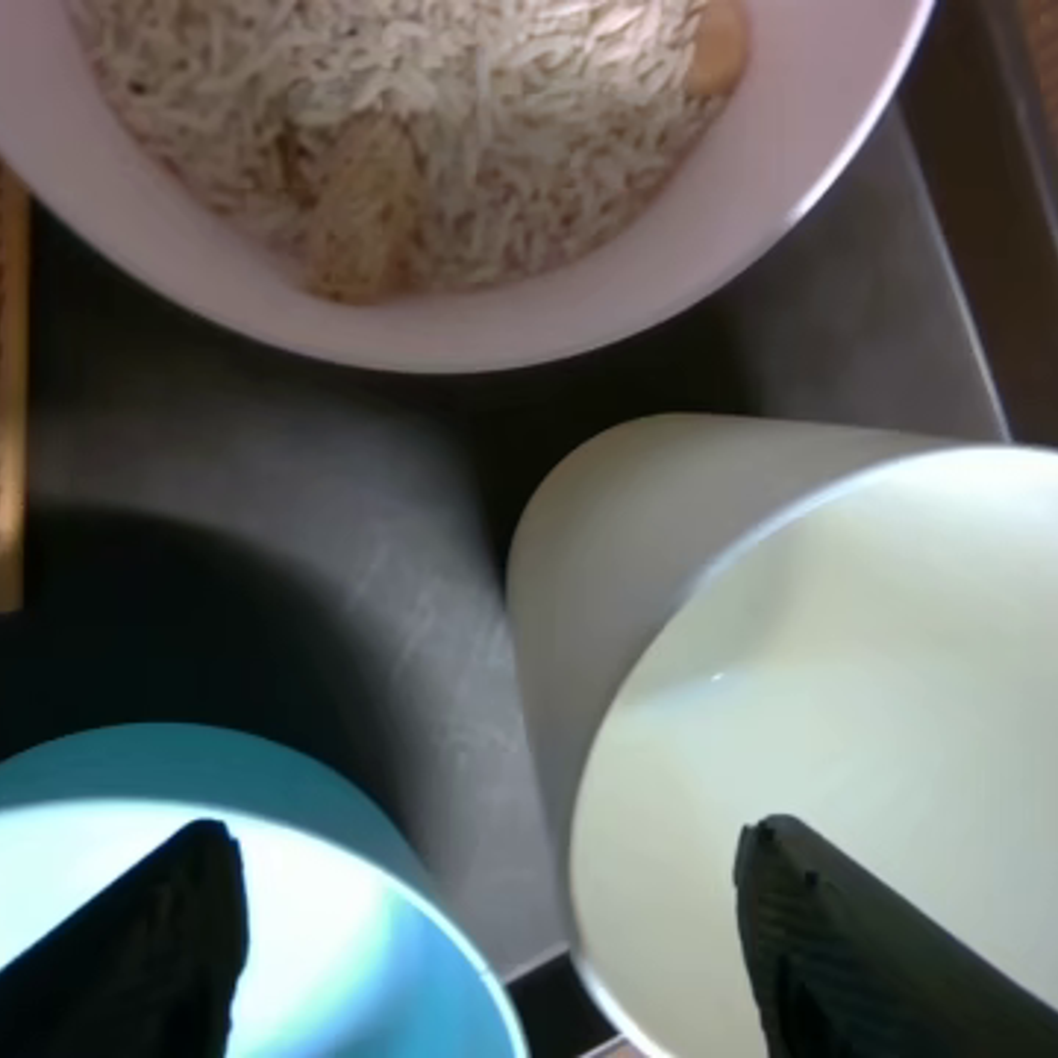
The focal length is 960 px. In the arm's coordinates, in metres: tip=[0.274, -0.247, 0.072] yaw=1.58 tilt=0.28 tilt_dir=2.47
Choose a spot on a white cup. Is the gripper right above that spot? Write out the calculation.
White cup: at (897, 636)
Going straight down, the gripper lands at: (400, 618)
Offset right in the picture ~ 0.074 m
Offset up in the picture ~ 0.005 m
Picture right, in the arm's axes = (cos(yaw), sin(yaw)) = (cos(1.58), sin(1.58)) = (-0.009, 1.000)
Picture up, in the arm's axes = (-sin(yaw), cos(yaw)) = (-1.000, -0.009)
Move = offset right * picture right + offset up * picture up = 0.074 * (-0.009, 1.000) + 0.005 * (-1.000, -0.009) = (-0.006, 0.074) m
Goal = tip + move = (0.274, -0.247) + (-0.006, 0.074) = (0.268, -0.173) m
Length of the move = sqrt((-0.006)**2 + 0.074**2) = 0.074 m
Lined up (within 0.02 m)? 0.074 >= 0.02, so no
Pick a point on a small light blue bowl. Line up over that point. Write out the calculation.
Small light blue bowl: at (368, 983)
Going straight down, the gripper lands at: (400, 618)
Offset right in the picture ~ -0.008 m
Offset up in the picture ~ -0.072 m
Picture right, in the arm's axes = (cos(yaw), sin(yaw)) = (cos(1.58), sin(1.58)) = (-0.009, 1.000)
Picture up, in the arm's axes = (-sin(yaw), cos(yaw)) = (-1.000, -0.009)
Move = offset right * picture right + offset up * picture up = -0.008 * (-0.009, 1.000) + (-0.072) * (-1.000, -0.009) = (0.072, -0.007) m
Goal = tip + move = (0.274, -0.247) + (0.072, -0.007) = (0.346, -0.254) m
Length of the move = sqrt(0.072**2 + (-0.007)**2) = 0.072 m
Lined up to begin with (within 0.02 m)? 0.072 >= 0.02, so no
